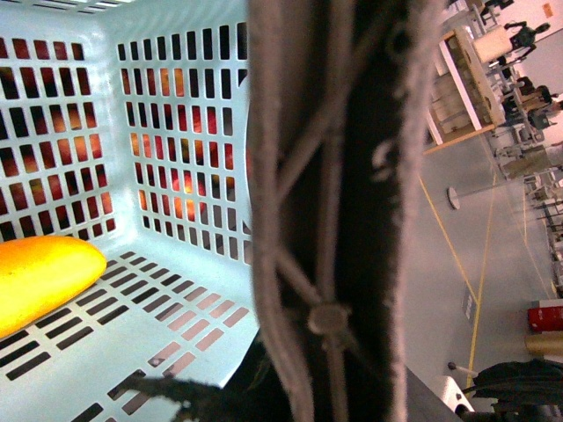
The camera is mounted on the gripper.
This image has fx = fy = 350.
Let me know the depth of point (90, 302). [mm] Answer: approximately 277 mm
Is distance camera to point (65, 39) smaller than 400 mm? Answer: yes
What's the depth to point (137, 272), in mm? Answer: approximately 312 mm
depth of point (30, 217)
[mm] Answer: approximately 278 mm
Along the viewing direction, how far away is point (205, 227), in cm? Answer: approximately 30.7 cm
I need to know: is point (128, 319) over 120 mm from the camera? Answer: yes
